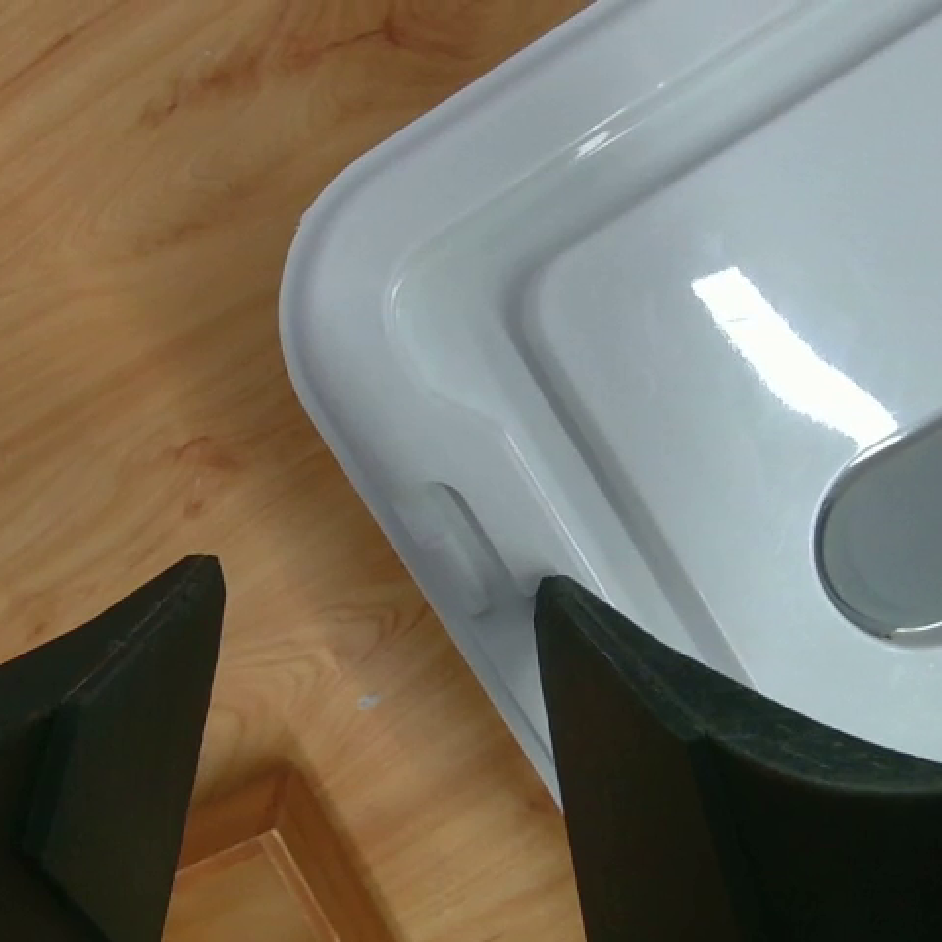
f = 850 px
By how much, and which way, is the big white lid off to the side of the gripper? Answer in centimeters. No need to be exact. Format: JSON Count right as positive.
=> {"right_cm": 6}
